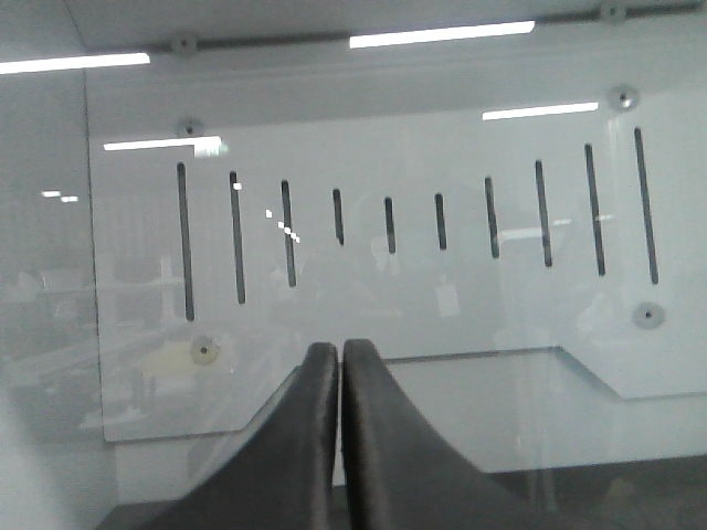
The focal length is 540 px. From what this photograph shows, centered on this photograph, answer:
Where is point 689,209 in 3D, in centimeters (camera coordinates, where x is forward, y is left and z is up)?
(105.5, -67.6, 6.5)

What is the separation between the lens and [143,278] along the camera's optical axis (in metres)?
1.049

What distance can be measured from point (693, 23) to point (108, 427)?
1.365 meters

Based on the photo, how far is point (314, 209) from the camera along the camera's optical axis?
1.052 meters

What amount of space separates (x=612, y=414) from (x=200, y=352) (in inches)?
31.60

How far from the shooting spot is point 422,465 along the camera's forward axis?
72 mm

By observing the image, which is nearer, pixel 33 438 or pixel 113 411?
pixel 33 438

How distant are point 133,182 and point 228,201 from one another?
185 millimetres

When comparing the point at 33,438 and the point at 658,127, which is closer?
the point at 33,438

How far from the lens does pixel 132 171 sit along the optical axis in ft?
3.473

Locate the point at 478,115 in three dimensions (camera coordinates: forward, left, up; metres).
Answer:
(1.064, -0.274, 0.249)

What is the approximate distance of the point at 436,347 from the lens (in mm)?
1047

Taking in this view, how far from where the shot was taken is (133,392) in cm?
105.2

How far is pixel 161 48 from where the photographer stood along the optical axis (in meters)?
1.044

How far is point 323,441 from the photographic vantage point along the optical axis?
0.079 meters

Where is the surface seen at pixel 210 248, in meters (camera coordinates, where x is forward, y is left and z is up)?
(1.051, 0.245, -0.012)

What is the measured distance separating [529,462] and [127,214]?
0.911m

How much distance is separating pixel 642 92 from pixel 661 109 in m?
0.050

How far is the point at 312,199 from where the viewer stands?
1.053 metres

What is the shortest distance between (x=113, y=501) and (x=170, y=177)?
0.625m

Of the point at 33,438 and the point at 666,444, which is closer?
the point at 33,438
